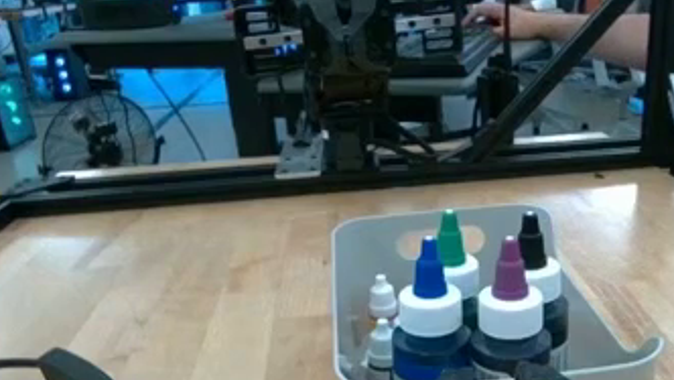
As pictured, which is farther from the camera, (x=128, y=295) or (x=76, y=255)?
(x=76, y=255)

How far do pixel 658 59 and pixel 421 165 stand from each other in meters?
0.290

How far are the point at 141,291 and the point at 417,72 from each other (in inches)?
23.47

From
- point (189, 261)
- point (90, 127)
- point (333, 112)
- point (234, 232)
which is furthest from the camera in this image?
point (90, 127)

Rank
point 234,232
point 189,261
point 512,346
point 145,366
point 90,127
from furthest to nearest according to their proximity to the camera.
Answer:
point 90,127 → point 234,232 → point 189,261 → point 145,366 → point 512,346

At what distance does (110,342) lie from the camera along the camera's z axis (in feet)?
1.555

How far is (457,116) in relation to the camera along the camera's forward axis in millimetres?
1017

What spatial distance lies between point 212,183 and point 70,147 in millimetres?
2814

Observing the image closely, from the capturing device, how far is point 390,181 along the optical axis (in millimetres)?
755

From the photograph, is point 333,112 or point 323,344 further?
point 333,112

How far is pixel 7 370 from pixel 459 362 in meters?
0.332

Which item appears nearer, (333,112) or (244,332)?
(244,332)

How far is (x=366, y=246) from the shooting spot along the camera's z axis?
1.362ft

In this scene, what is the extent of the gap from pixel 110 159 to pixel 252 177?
270.1 centimetres

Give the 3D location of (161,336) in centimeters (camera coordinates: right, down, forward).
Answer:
(-12.2, 10.4, 47.6)

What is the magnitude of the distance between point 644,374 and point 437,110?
0.797m

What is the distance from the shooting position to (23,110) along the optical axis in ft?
13.851

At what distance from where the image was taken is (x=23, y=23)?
457.9 centimetres

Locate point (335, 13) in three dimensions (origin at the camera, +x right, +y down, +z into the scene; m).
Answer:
(0.002, -0.133, 0.523)

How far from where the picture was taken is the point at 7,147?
4147mm

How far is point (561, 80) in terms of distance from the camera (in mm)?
732

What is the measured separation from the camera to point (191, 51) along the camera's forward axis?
3.898 feet

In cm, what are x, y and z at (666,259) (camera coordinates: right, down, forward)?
(27.1, 5.5, 50.7)
